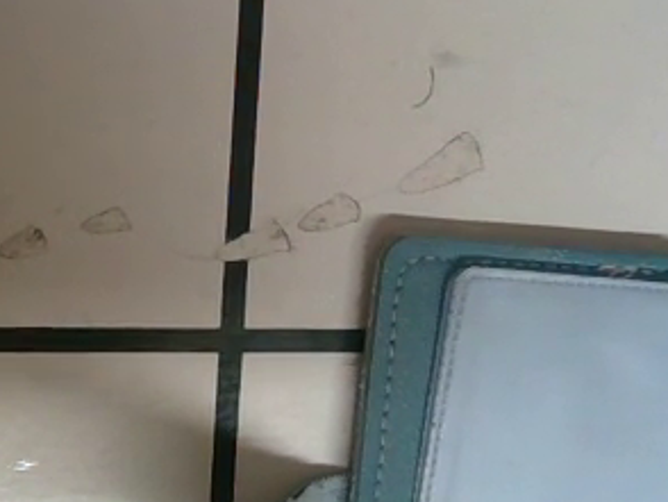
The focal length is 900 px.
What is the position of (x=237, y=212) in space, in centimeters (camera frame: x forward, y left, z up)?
(14.2, 1.5, 0.6)

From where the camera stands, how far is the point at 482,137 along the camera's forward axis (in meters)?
0.155

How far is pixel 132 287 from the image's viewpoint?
0.451ft

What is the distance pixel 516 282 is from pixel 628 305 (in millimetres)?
22

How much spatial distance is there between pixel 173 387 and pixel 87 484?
2.1 centimetres

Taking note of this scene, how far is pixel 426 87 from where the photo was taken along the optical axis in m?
0.150

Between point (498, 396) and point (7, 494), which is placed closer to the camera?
point (7, 494)

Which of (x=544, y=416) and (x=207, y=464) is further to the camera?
(x=544, y=416)

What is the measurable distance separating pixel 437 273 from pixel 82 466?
0.216ft

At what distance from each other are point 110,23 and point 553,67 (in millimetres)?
75

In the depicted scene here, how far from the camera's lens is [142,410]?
0.141 meters

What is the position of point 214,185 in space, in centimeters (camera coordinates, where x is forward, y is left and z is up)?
(14.0, 1.9, 1.0)

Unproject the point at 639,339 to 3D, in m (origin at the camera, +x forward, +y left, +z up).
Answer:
(0.171, -0.054, -0.016)

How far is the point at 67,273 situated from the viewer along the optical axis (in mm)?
133

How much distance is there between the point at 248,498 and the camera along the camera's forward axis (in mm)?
149

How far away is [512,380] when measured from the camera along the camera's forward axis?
164 mm

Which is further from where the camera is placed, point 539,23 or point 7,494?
point 539,23

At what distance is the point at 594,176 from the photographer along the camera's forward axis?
163mm

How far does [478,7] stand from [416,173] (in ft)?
0.094

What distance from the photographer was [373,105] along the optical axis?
0.147 meters
